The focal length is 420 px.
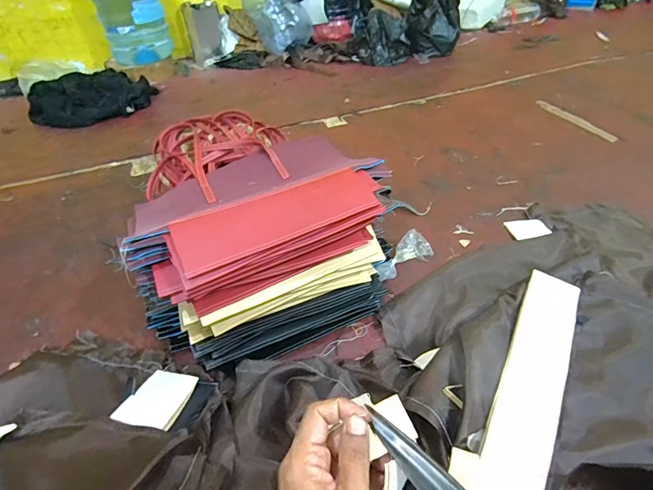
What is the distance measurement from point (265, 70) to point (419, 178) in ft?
4.12

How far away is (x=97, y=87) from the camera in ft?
5.69

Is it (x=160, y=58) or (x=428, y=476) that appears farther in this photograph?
(x=160, y=58)

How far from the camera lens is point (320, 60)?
214.0cm

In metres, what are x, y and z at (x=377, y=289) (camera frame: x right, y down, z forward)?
(0.092, 0.081, 0.752)

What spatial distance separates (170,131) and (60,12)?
71.25 inches

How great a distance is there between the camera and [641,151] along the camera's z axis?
4.131 ft

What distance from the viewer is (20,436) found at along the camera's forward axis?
556mm

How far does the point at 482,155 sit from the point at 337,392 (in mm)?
924

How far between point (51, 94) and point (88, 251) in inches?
40.59

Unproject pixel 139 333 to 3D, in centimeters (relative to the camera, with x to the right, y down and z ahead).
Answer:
(-34.8, 16.5, 78.8)

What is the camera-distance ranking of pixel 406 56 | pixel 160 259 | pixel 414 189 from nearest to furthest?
pixel 160 259
pixel 414 189
pixel 406 56

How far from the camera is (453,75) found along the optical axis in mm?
1878

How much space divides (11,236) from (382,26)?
5.722 feet

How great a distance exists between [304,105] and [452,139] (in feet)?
2.08

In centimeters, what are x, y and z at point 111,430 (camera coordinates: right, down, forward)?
(-28.7, 24.7, 56.4)

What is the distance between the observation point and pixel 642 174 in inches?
44.62

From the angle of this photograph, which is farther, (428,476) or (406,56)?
(406,56)

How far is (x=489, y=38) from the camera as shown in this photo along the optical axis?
8.004 feet

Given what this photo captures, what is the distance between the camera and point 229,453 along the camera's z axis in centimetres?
54.3

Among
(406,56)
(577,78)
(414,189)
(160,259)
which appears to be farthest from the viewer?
(406,56)

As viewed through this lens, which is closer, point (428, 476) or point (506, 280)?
point (428, 476)

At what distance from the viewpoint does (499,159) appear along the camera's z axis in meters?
1.24
